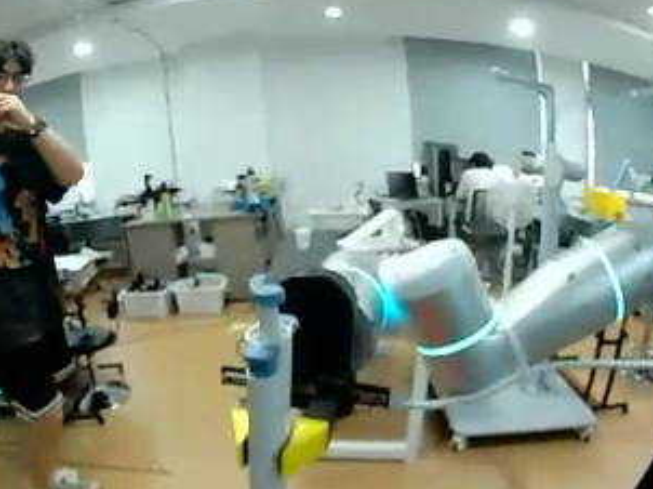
- true distance pixel (251, 208) to pixel (429, 152): 2.3 m
- pixel (485, 100) range from camera: 5.1 m
- pixel (481, 197) to pixel (515, 295) straight line: 3.6 m
- viewer distance to pixel (187, 1): 3.1 m
- distance from camera to pixel (251, 208): 3.8 m
